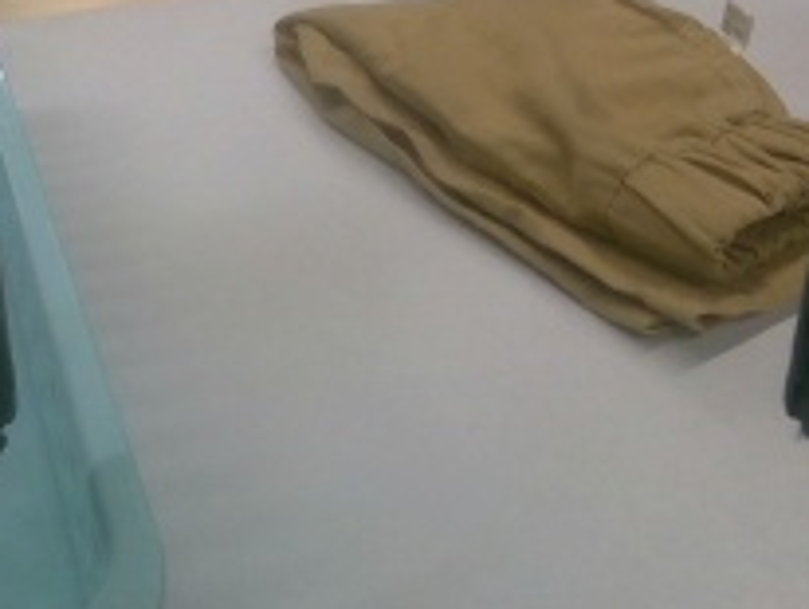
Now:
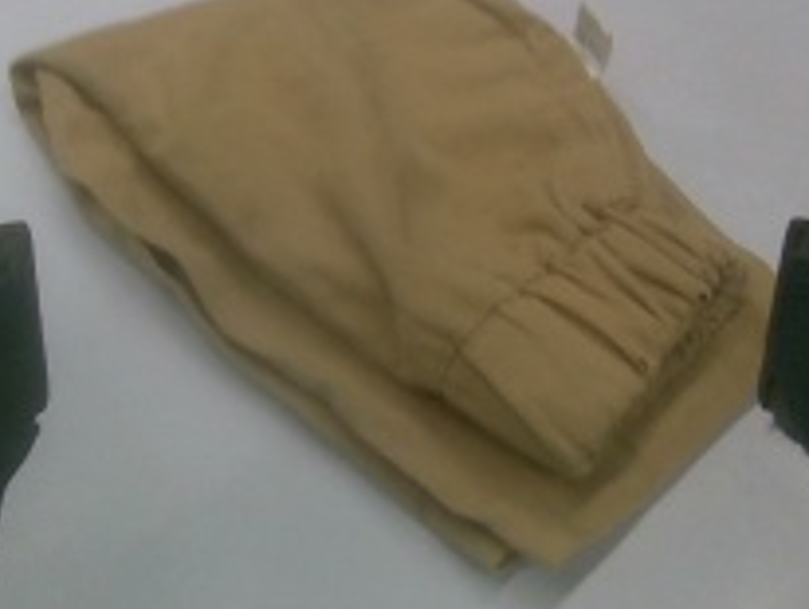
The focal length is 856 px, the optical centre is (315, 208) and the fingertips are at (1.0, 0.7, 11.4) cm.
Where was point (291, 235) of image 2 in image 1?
[491, 123]
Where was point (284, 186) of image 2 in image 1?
[485, 97]
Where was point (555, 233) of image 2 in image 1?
[700, 135]
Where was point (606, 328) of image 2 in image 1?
[740, 174]
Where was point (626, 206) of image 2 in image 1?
[760, 115]
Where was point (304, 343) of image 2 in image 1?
[498, 193]
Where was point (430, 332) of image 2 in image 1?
[600, 169]
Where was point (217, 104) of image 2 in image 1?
[436, 45]
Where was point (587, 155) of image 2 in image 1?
[728, 98]
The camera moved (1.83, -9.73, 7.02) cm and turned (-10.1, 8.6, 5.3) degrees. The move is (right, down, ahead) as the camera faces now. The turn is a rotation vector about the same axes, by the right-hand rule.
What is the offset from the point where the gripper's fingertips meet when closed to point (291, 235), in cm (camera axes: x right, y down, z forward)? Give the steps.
Match in image 1: (491, 123)
Lens distortion: small
Corrected for the turn = (491, 123) rotated by (10.1, -8.6, -5.3) degrees = (348, -41)
Shift in y = -41 - 235 = -276 px
Pixels from centre = -41 - 208 = -249 px
Depth = (focal length * move down - pixels from centre * move ahead) / shift = (856 * (-9.73) - (-249) * 7.02) / (-276) = (-8328.88 - (-1747.98)) / (-276) = -6580.9 / (-276) = 23.8 cm
Right of the camera = (x - centre x) * depth / focal length = (291 - 315) * 23.8 / 856 = -0.7 cm
Down from the camera = (y - centre y) * depth / focal length = (235 - 208) * 23.8 / 856 = 0.8 cm
Offset = (right, down, depth) - fingertips = (-0.7, 0.8, 23.8) - (1.0, 0.7, 11.4) = (-1.7, 0.1, 12.4) cm
If I closed now, would that point be between the fingertips? no
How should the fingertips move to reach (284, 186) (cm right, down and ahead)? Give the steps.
Match in image 1: (485, 97)
Lens distortion: small
Corrected for the turn = (485, 97) rotated by (10.1, -8.6, -5.3) degrees = (340, -68)
Shift in y = -68 - 186 = -254 px
Pixels from centre = -68 - 208 = -276 px
Depth = (focal length * move down - pixels from centre * move ahead) / shift = (856 * (-9.73) - (-276) * 7.02) / (-254) = (-8328.88 - (-1937.52)) / (-254) = -6391.36 / (-254) = 25.2 cm
Right of the camera = (x - centre x) * depth / focal length = (284 - 315) * 25.2 / 856 = -0.9 cm
Down from the camera = (y - centre y) * depth / focal length = (186 - 208) * 25.2 / 856 = -0.6 cm
Offset = (right, down, depth) - fingertips = (-0.9, -0.6, 25.2) - (1.0, 0.7, 11.4) = (-1.9, -1.3, 13.8) cm
If I closed now, would that point be between the fingertips? no
